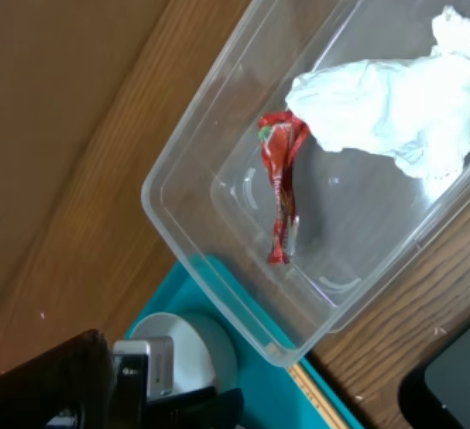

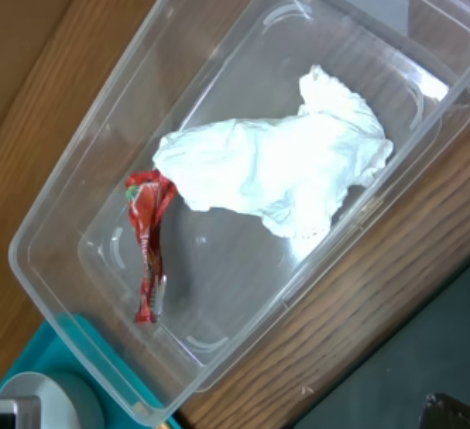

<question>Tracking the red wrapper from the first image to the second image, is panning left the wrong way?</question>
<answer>no</answer>
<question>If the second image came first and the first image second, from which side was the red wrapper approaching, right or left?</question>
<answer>left</answer>
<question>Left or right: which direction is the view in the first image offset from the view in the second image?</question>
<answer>left</answer>
